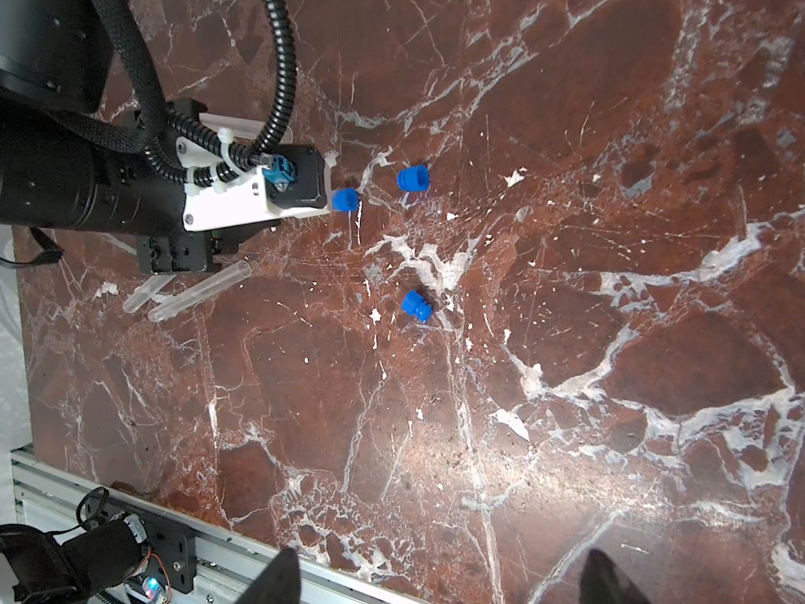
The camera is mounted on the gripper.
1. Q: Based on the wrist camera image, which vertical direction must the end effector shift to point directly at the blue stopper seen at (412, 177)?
Up.
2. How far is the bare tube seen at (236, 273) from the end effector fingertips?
13.9 in.
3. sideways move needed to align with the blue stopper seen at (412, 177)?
0.8 in to the left.
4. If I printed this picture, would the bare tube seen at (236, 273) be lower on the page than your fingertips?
No.
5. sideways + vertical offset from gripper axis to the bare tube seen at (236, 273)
7.5 in to the left, then 1.3 in down.
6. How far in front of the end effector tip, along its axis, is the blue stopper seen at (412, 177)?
9.5 in.
